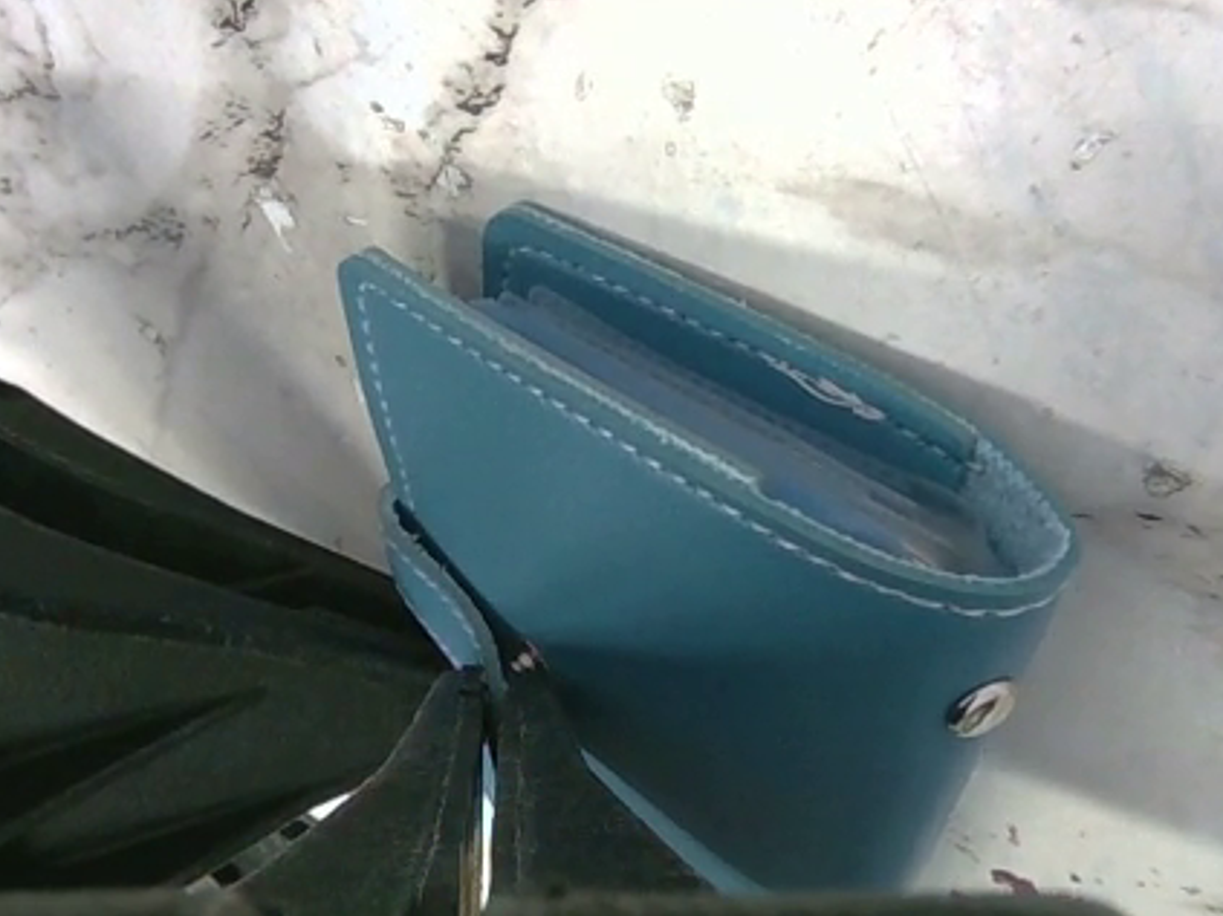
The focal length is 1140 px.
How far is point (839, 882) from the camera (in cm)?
12.5
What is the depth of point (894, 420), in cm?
10.5
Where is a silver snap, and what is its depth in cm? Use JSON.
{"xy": [984, 706], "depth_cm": 10.4}
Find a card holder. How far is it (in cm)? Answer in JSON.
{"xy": [779, 576], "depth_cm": 10.2}
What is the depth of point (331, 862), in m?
0.085
